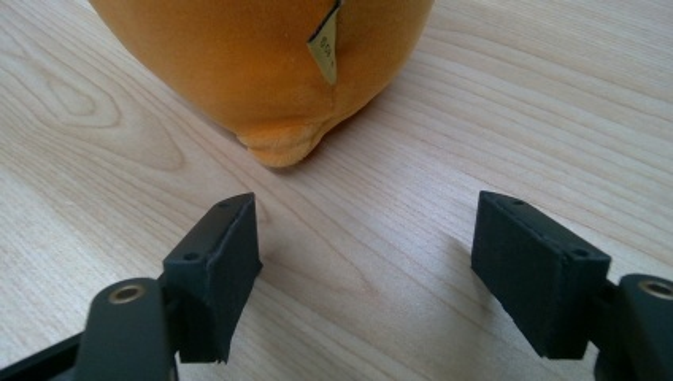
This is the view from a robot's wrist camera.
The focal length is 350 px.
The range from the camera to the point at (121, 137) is 13cm.
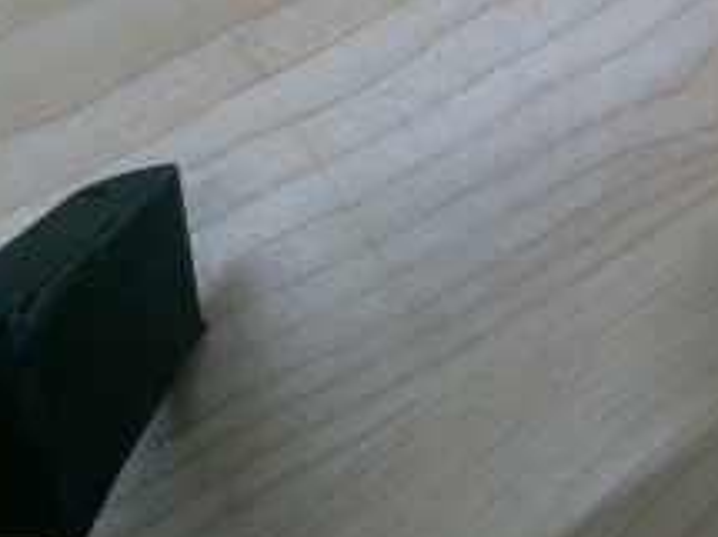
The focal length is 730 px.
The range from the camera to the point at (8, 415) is 7cm.
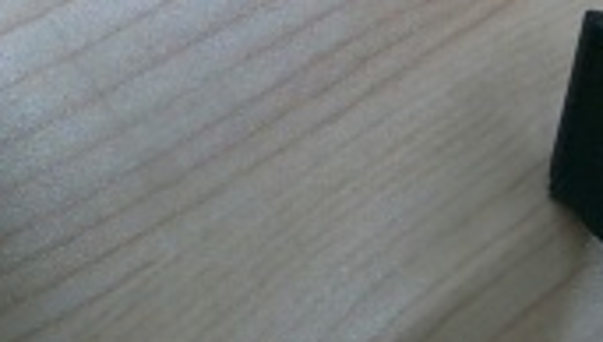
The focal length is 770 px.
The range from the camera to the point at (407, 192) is 11cm.
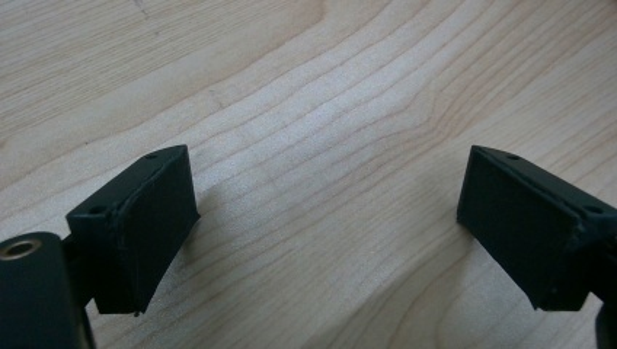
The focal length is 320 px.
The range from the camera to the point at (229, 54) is 13cm.
